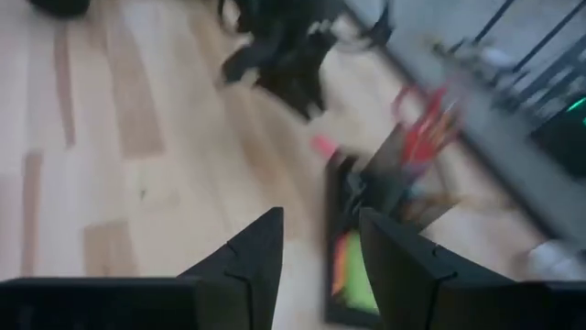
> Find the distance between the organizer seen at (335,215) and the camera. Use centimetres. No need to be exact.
37 cm
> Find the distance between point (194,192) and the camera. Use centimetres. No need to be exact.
34 cm
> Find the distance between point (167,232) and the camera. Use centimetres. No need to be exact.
31 cm
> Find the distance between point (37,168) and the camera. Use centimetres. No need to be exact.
31 cm
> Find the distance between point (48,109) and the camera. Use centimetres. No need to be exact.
35 cm
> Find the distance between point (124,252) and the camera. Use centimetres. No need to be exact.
28 cm
